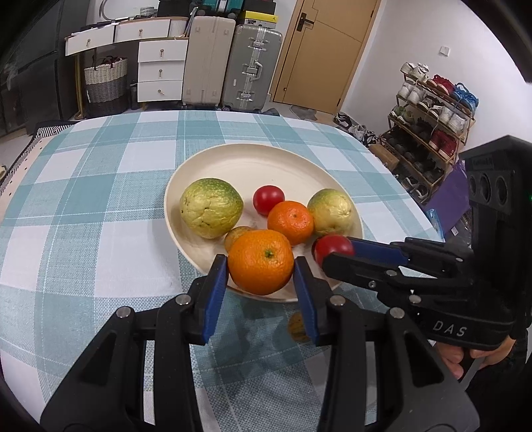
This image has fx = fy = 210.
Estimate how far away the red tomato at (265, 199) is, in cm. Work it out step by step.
Actual size ≈ 3.4 cm
Opposite edges: (255, 209), (278, 187)
Size in the image = √((278 - 255)² + (209 - 187)²) = 32 px
Depth = focal length × actual size / size in the image = 210 × 3.4 / 32 = 22.3 cm
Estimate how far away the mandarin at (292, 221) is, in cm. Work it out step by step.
Actual size ≈ 4.6 cm
Opposite edges: (273, 207), (311, 235)
Size in the image = √((311 - 273)² + (235 - 207)²) = 47 px
Depth = focal length × actual size / size in the image = 210 × 4.6 / 47 = 20.6 cm
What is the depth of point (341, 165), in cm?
37.9
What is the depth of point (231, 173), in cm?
26.2
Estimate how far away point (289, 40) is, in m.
1.527
